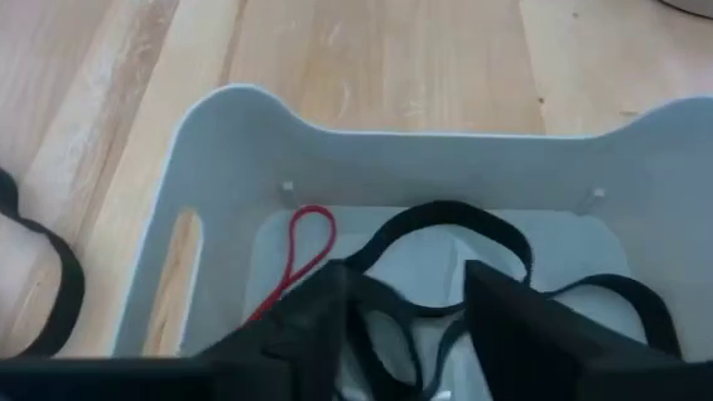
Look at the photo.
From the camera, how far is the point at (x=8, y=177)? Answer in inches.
Around 7.9 in.
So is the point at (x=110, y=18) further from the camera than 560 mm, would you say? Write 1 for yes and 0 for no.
0
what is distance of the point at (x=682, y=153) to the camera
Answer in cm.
Estimated at 14.0 cm.
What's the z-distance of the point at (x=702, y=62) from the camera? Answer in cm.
It's roughly 23.7 cm from the lens.
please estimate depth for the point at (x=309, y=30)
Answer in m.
Somewhere near 0.251 m.
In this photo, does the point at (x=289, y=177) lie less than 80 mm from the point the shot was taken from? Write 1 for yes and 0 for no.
0
